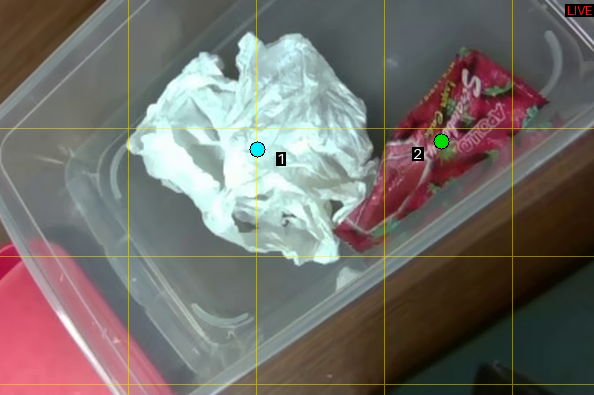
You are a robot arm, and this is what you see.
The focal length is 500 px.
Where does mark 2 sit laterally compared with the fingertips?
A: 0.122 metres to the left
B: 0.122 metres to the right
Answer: B
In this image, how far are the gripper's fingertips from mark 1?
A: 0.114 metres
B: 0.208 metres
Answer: B
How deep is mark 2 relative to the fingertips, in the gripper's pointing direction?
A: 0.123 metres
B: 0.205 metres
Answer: B
